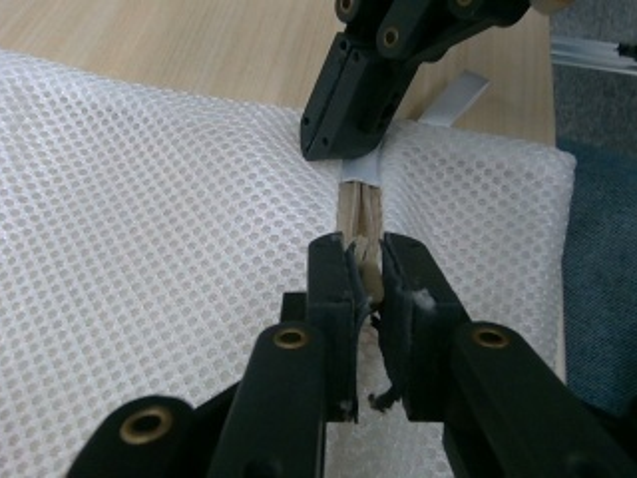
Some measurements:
### The surface at (x=307, y=375) is how far from the surface at (x=359, y=437) (m)? Return JSON.
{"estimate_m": 0.052}

### Which one is closer to the lens, the surface at (x=144, y=74) or the surface at (x=257, y=393), in this image? Return JSON.
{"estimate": "surface at (x=257, y=393)"}

### Between the surface at (x=146, y=247) and the surface at (x=18, y=353), how far is it (m)? Return JSON.
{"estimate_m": 0.048}

### The surface at (x=568, y=317): more than 0.1 m from the lens or not? Return JSON.
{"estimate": true}

### Please tell me the depth of the surface at (x=146, y=247) as seen from the camera. (Unit: m) Return JSON.
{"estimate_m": 0.146}

### Is the surface at (x=307, y=375) less than 0.1 m from the camera? Return JSON.
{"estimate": true}

